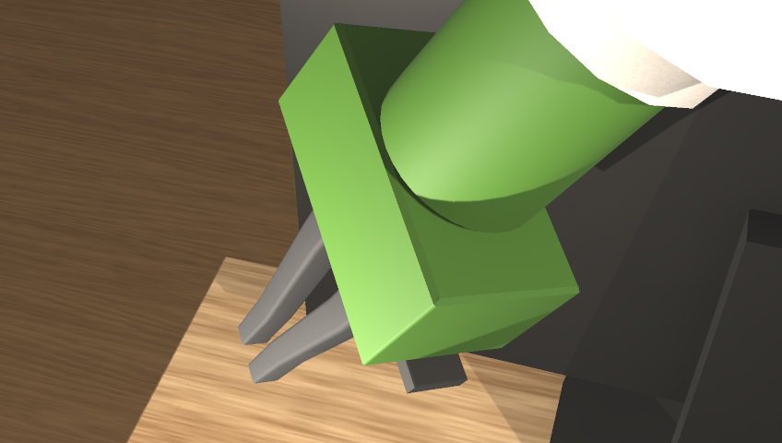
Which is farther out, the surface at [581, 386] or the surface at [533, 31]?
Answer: surface at [581, 386]
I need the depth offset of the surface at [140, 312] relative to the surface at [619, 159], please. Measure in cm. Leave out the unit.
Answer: 133.1
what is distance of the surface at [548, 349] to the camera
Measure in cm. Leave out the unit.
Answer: 71.1
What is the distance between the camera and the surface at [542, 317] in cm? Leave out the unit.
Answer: 34.7
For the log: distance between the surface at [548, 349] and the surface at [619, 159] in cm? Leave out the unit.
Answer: 17.7
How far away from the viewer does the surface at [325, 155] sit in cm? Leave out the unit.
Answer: 34.6
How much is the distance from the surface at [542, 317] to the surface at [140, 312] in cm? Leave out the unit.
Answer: 165.3
